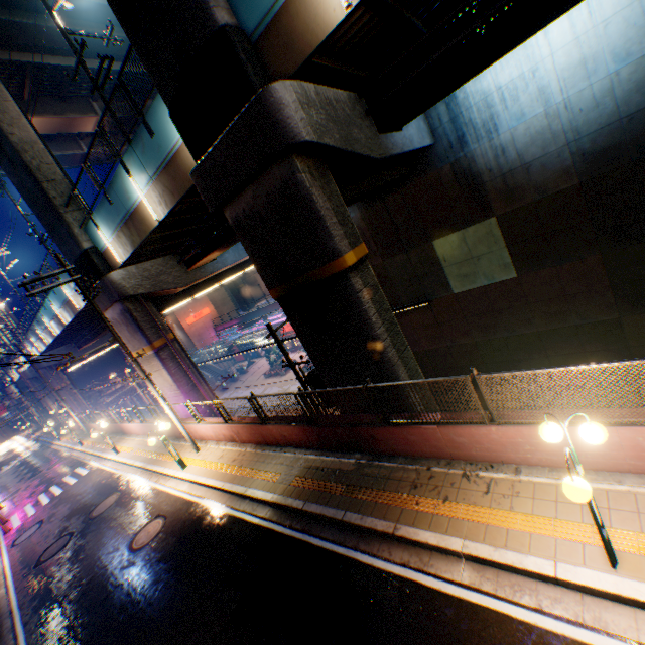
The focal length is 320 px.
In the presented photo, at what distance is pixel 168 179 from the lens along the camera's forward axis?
11.5 metres

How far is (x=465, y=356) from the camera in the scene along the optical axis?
18.5m

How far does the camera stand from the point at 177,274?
19078mm

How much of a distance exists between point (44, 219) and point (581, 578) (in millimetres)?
24157

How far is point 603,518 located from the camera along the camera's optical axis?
5023 millimetres

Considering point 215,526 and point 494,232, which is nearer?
point 215,526

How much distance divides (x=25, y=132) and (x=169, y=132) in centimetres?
1157

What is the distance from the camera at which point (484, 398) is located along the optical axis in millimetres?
6098

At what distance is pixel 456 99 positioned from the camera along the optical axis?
13172mm

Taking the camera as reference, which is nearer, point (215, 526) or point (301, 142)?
point (301, 142)

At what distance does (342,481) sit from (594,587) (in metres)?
5.27

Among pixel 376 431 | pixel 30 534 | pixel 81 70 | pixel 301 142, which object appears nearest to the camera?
pixel 301 142

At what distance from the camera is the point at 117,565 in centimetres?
1038

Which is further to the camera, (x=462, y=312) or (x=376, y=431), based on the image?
(x=462, y=312)

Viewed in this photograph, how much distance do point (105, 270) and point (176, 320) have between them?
36449 mm

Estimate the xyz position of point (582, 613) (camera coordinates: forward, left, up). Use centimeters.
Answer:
(436, -351, -393)

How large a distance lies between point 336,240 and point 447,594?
7496 millimetres

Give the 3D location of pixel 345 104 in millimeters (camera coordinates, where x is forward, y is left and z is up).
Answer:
(9156, -644, 6195)

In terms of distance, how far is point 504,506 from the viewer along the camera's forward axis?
5.92m

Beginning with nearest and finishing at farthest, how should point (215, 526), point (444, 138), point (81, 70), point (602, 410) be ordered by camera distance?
point (602, 410)
point (215, 526)
point (444, 138)
point (81, 70)

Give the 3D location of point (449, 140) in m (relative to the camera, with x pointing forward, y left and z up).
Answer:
(13.95, -5.52, 7.87)

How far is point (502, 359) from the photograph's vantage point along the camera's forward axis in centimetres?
1742

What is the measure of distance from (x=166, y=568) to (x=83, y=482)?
14765 mm
